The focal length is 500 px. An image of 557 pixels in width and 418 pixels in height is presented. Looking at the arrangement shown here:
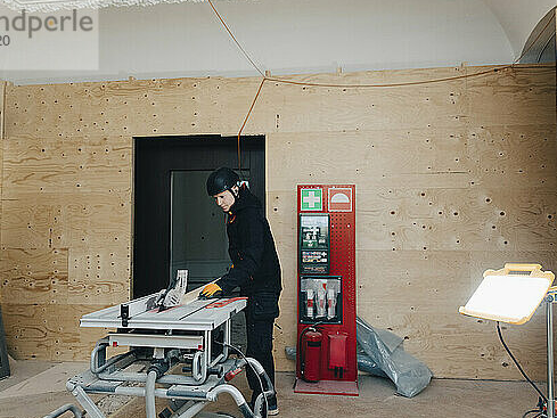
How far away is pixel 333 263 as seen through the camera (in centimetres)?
402

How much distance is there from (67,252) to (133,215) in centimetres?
69

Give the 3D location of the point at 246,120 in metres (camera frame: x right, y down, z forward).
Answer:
(-0.28, -0.78, 4.39)

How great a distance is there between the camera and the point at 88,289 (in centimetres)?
445

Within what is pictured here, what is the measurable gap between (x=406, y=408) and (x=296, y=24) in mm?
3343

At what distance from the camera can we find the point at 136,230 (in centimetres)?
458

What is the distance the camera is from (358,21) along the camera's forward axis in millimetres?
4533

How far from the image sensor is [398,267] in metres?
4.16

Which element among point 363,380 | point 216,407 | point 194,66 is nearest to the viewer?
point 216,407

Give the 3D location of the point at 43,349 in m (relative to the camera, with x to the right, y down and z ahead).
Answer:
(-2.12, 1.26, 4.45)

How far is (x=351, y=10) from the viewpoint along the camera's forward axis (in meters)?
4.52

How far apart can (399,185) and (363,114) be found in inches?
26.5

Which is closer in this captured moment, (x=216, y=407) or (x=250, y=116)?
(x=216, y=407)

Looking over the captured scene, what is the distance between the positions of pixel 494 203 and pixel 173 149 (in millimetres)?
2835

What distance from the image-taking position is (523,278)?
76.6 inches

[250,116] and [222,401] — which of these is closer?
[222,401]

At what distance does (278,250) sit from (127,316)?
2194 mm

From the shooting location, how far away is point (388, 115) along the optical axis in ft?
14.0

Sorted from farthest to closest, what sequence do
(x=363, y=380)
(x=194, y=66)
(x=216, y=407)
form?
(x=194, y=66) → (x=363, y=380) → (x=216, y=407)

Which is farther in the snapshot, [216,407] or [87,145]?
[87,145]

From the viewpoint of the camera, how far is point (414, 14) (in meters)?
4.48

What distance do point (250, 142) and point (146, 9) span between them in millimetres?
1637

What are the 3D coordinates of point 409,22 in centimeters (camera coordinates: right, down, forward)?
(116, -166, 449)
